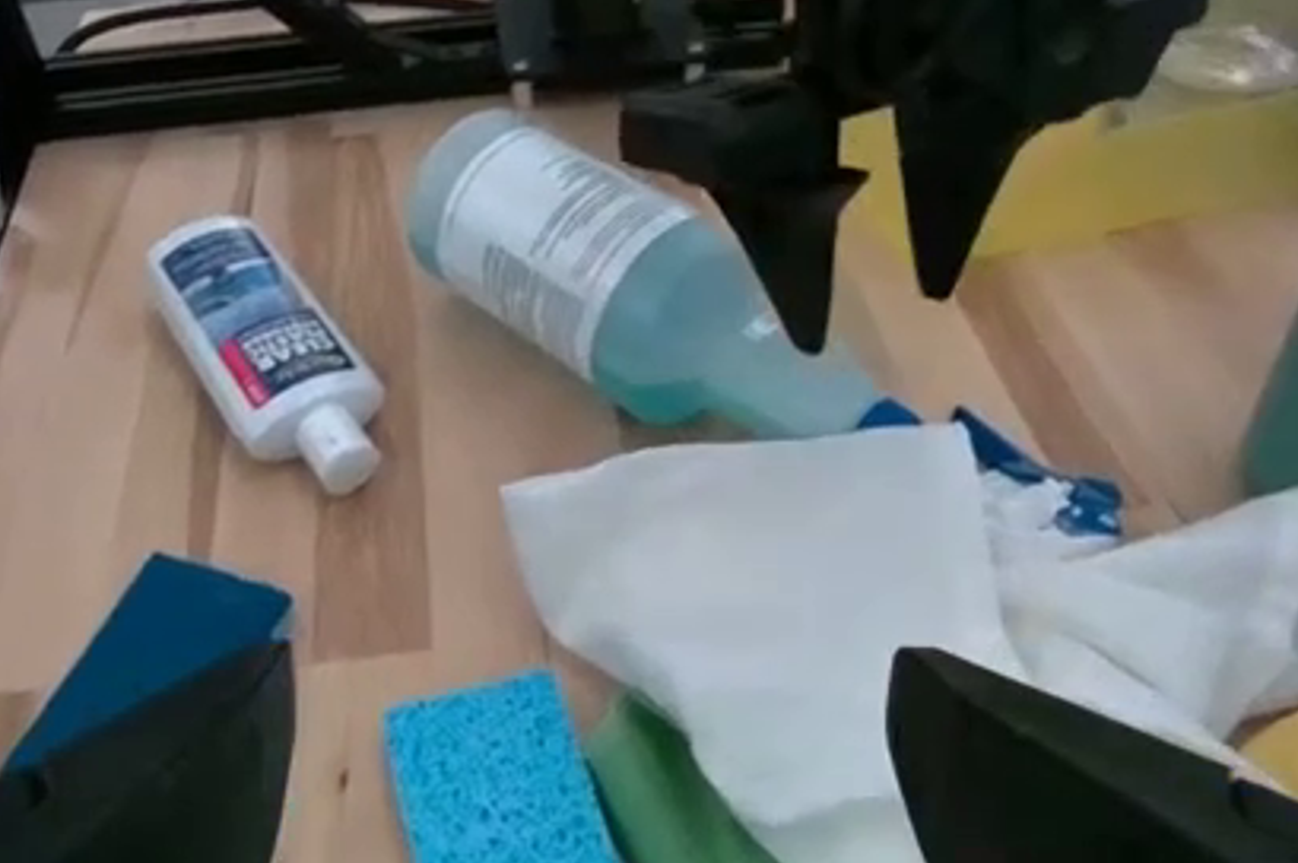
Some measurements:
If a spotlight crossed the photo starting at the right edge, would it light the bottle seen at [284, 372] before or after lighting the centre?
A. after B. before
A
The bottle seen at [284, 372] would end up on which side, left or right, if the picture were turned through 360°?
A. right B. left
B
